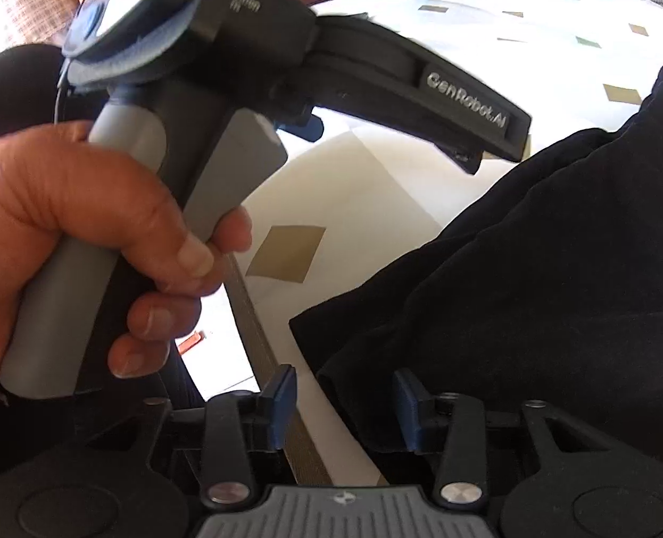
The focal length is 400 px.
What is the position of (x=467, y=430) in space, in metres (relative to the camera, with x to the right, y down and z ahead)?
(0.029, 0.034, 0.076)

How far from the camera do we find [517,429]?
8.0cm

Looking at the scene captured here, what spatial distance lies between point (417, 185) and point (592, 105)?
0.214m

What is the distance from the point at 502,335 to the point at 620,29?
72.5 centimetres

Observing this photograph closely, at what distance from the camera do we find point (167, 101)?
0.319 feet

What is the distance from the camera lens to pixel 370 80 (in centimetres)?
10.1

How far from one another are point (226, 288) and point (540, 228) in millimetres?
194

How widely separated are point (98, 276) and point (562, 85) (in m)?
0.419

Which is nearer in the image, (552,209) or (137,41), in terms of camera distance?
(137,41)

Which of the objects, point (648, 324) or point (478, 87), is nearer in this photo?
point (478, 87)

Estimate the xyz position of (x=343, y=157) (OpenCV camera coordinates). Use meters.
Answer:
(0.009, -0.089, 0.308)

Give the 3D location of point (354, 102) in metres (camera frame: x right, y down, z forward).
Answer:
(0.007, -0.052, 0.115)

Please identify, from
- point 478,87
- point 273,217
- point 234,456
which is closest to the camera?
point 234,456

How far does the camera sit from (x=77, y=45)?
8.4 centimetres

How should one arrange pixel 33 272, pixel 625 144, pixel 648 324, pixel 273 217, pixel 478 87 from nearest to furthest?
pixel 33 272 < pixel 478 87 < pixel 648 324 < pixel 625 144 < pixel 273 217

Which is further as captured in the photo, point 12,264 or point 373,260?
point 373,260

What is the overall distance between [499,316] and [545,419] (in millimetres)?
102

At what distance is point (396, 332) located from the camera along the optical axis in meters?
0.186

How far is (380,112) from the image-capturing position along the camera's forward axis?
0.116 m

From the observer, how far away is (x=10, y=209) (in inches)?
2.99

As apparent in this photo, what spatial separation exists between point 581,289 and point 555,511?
15.1 centimetres

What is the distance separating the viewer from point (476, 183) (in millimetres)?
262

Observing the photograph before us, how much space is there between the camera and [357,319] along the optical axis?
0.205 m
